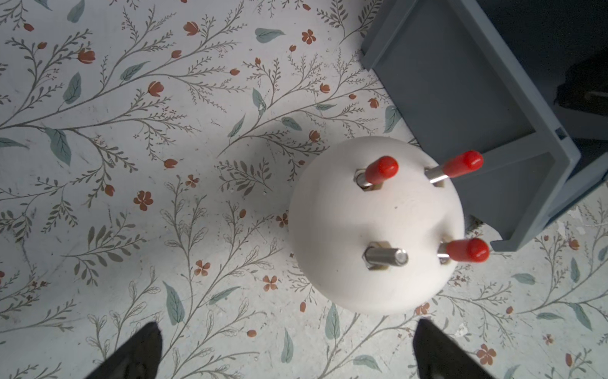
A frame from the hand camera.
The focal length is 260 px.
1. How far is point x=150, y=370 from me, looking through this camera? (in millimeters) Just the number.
83
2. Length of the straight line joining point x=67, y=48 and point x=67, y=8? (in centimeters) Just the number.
4.5
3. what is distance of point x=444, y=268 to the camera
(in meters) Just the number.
0.154
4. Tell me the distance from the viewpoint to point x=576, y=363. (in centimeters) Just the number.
27.9
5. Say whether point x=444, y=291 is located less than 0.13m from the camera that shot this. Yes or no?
No
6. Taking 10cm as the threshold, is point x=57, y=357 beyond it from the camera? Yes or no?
Yes
